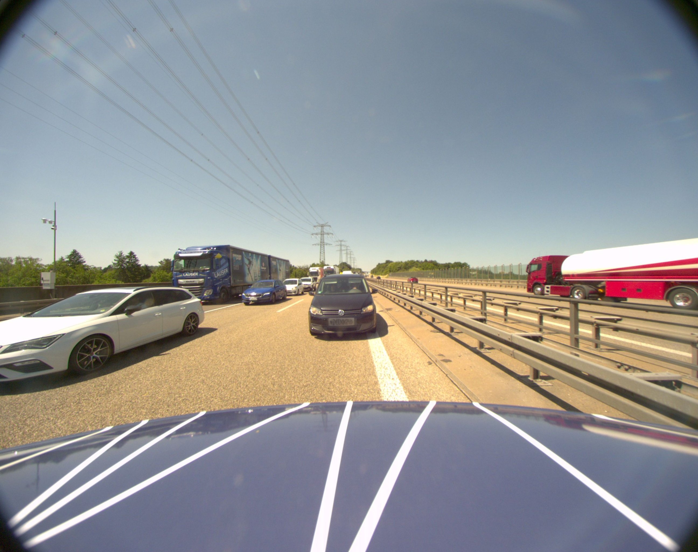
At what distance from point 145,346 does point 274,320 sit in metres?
4.68

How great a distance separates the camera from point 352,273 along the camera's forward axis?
155 feet

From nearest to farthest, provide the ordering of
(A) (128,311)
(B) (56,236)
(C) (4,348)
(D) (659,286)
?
(C) (4,348) → (A) (128,311) → (D) (659,286) → (B) (56,236)

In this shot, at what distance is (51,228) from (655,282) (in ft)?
104

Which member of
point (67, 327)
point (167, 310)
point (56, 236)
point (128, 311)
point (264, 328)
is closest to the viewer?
point (67, 327)

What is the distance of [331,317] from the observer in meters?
6.00

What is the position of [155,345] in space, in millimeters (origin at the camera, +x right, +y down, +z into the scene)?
(-4439, 1529, 5588)

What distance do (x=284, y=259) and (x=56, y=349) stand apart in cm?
2723

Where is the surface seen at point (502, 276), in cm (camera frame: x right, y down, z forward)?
(2420, -28, 3894)

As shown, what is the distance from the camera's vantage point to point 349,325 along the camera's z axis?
5702mm

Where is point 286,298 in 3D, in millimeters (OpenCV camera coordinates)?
(-4548, 1418, 17486)

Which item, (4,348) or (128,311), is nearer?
(4,348)

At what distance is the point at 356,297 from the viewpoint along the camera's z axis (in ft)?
22.1

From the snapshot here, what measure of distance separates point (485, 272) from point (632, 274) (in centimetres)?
3262

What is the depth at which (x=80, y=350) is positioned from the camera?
4.05 metres

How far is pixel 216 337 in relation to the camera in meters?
7.23

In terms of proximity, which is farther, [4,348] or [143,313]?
[143,313]

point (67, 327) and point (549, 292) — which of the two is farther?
point (549, 292)

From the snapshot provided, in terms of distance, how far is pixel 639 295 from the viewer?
44.2 feet

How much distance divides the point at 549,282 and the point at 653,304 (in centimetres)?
564

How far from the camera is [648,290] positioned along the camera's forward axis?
1250cm

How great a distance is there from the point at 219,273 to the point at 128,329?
1156cm

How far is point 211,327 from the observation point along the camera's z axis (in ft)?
28.5
